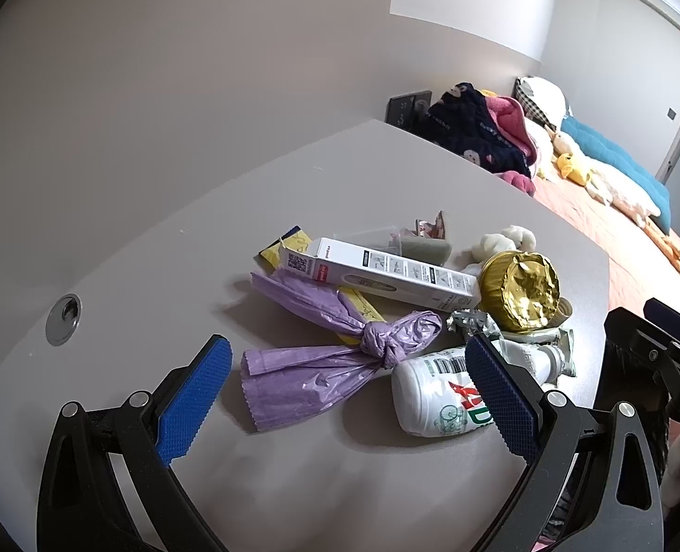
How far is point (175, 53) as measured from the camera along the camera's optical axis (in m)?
0.18

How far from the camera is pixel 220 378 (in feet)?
0.32

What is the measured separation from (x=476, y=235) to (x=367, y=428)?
24.2 cm

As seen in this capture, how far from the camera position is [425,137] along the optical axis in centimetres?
54.9

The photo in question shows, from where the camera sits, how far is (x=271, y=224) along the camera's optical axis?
0.970 feet

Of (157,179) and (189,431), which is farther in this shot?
(157,179)

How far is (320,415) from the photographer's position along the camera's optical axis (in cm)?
18.4

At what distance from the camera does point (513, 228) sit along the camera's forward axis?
0.860 ft

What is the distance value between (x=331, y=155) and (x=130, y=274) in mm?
307

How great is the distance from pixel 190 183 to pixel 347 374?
27.7 centimetres

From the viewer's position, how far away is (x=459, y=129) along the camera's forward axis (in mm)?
503

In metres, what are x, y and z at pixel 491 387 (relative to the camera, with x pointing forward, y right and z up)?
(0.084, 0.052, -0.039)

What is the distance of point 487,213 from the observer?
1.093 ft

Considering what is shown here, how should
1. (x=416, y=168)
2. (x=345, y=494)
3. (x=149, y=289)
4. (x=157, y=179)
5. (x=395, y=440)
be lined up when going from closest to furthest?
(x=345, y=494) → (x=395, y=440) → (x=149, y=289) → (x=157, y=179) → (x=416, y=168)

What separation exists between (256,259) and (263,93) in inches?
8.24

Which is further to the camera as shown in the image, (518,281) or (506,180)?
(506,180)

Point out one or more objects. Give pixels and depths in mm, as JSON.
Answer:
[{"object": "white AD bottle", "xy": [435, 396], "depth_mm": 157}, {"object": "long white box", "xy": [376, 273], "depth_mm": 215}, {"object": "gold foil cup", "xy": [524, 291], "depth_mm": 203}, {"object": "grey table", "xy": [152, 265], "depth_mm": 251}, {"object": "knotted purple bag", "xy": [329, 354], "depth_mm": 183}]

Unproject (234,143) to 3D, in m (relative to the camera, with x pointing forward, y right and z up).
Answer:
(0.312, -0.132, 0.162)
